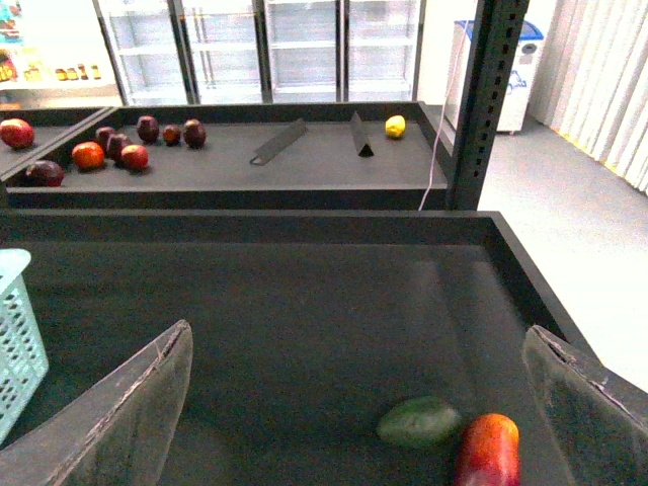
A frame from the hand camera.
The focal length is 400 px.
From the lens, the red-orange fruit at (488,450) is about 421 mm away.
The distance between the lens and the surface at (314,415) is 514 mm.
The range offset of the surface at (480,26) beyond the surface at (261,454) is 190 mm.
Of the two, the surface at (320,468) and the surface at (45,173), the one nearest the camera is the surface at (320,468).
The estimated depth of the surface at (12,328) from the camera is 491 mm.
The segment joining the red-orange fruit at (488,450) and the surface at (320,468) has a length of 185 mm.
